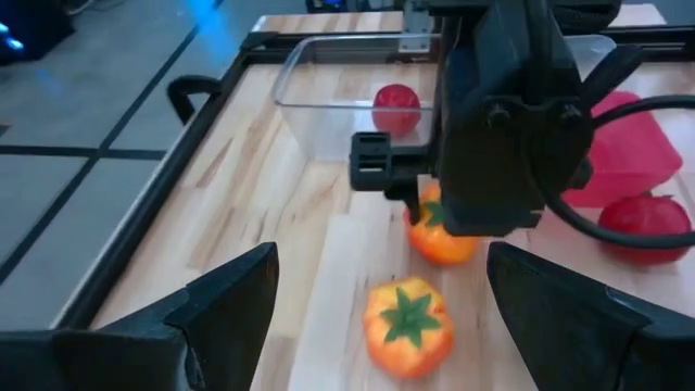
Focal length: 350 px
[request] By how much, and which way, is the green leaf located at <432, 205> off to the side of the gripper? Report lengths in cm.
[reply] 6.9 cm to the right, approximately.
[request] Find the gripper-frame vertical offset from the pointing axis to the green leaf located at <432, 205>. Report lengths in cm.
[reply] Move the gripper 6.8 cm down.
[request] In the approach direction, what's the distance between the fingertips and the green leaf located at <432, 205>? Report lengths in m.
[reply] The green leaf located at <432, 205>: 0.224 m.
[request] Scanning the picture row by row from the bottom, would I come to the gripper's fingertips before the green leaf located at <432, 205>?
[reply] Yes.
